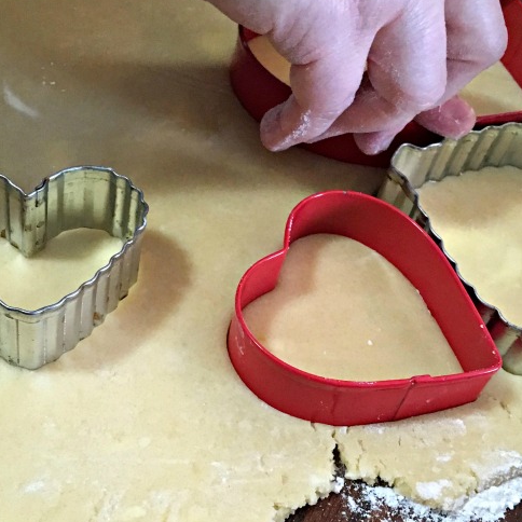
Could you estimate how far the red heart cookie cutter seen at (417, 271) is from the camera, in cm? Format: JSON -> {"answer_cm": 34.2}
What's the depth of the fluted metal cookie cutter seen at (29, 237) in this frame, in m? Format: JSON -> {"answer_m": 0.326}
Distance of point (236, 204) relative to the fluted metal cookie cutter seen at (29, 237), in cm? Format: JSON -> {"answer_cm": 6.3}
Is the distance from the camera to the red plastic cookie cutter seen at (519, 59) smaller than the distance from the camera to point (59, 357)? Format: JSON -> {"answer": false}
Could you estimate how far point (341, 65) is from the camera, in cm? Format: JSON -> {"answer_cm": 31.1}
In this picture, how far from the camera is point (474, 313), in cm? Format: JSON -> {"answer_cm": 32.3}
